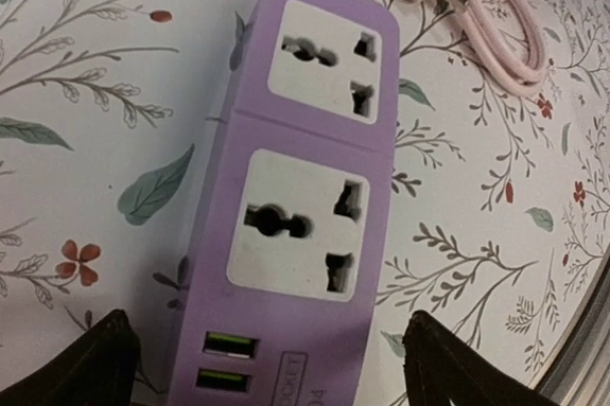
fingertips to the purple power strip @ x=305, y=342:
16 mm
